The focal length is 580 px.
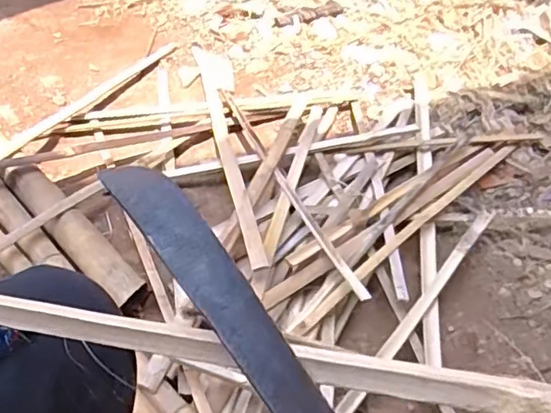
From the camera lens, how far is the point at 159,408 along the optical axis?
0.817 m

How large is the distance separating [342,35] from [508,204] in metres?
0.703

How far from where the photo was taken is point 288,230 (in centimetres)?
115.6

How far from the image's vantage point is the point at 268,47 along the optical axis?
65.85 inches

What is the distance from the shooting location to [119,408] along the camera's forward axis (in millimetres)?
468

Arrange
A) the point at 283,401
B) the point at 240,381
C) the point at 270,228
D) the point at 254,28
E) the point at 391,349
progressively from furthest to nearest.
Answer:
the point at 254,28, the point at 270,228, the point at 391,349, the point at 240,381, the point at 283,401

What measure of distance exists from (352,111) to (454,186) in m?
0.357

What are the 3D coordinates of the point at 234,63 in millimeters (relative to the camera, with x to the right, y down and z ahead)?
(-121, -396, 1616)

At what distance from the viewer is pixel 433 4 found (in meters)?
2.050

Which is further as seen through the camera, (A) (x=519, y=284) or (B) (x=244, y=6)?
(B) (x=244, y=6)

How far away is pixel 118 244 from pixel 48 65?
65.2 centimetres

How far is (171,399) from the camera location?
32.83 inches

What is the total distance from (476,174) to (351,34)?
2.170ft

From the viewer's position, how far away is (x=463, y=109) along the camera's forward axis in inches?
61.79

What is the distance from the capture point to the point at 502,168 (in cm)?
149.3

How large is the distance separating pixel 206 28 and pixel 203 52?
10.8cm

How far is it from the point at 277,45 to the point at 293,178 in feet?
1.960

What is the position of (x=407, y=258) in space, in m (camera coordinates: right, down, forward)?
(0.244, 0.101, 1.212)

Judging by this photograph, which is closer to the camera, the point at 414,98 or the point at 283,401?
the point at 283,401

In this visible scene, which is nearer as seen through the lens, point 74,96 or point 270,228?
point 270,228

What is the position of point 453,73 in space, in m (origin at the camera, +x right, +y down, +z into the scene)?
(0.476, -0.372, 1.753)

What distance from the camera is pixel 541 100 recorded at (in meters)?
1.668

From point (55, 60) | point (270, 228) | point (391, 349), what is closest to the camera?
point (391, 349)
